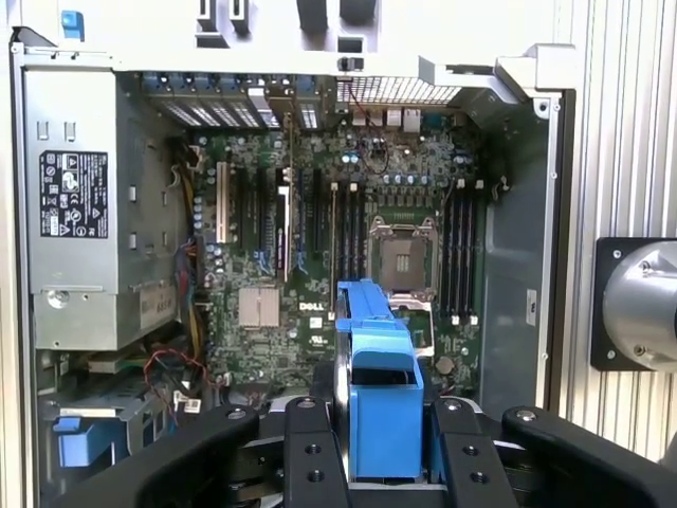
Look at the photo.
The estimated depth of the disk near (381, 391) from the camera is 11.7 cm.
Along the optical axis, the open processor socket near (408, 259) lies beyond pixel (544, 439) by 36.1 cm.
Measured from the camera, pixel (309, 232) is 45.9 cm away.
